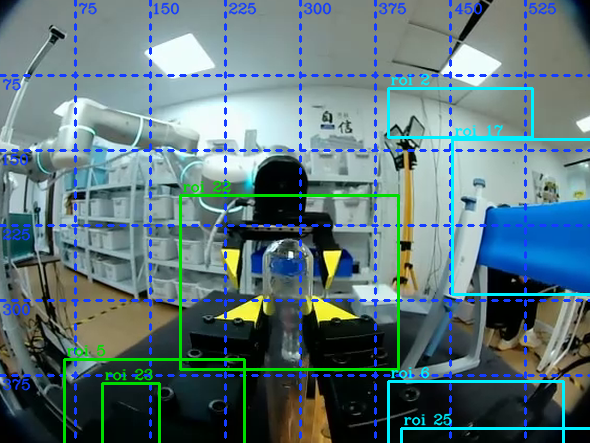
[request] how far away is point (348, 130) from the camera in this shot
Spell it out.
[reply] two hundred thirty centimetres
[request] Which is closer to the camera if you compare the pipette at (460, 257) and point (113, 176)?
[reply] the pipette at (460, 257)
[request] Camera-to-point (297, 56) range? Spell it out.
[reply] one hundred seventy-nine centimetres
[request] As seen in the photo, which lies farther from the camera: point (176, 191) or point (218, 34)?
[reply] point (176, 191)
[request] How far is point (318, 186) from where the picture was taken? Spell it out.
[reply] two hundred twenty-two centimetres
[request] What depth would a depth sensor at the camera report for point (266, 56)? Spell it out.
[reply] one hundred eighty centimetres
